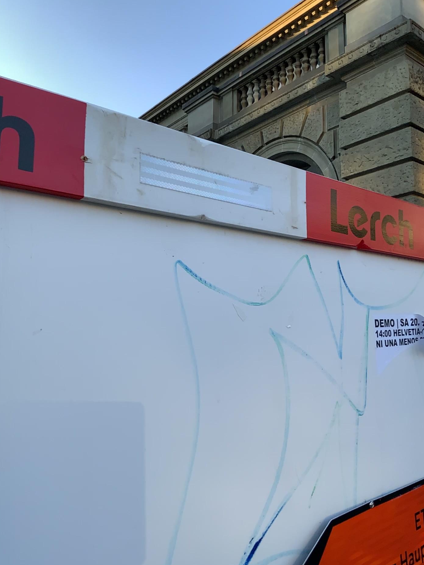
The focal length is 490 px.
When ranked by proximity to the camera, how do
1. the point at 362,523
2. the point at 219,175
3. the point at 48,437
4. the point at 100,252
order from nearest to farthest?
the point at 48,437 < the point at 100,252 < the point at 219,175 < the point at 362,523

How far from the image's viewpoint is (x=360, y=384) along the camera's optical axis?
1127 mm

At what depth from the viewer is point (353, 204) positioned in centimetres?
116

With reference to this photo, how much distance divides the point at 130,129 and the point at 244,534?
0.73 meters

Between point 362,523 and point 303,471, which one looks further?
point 362,523

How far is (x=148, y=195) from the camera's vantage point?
2.61 ft

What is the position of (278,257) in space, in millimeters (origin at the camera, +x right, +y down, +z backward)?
(137, -53, -1003)

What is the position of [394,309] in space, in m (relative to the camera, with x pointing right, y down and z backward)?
(0.47, 0.07, -1.25)

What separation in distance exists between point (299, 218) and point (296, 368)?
31 centimetres

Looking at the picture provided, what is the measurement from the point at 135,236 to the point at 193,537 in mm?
509

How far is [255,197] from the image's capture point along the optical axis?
3.09 feet

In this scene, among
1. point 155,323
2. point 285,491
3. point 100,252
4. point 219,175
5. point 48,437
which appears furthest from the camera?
point 285,491

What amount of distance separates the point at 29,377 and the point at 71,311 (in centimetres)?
11

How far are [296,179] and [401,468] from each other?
2.47 ft

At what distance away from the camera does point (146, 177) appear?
79 centimetres

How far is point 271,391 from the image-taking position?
0.95 metres

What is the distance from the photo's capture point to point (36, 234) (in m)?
0.70

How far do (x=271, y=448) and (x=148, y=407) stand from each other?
0.29 metres

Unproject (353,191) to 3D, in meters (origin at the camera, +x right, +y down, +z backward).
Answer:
(0.34, -0.22, -1.15)

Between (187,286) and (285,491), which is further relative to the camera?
(285,491)

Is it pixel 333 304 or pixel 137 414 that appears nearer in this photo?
pixel 137 414

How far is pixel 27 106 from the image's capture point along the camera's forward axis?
676 mm

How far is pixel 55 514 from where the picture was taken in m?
0.68
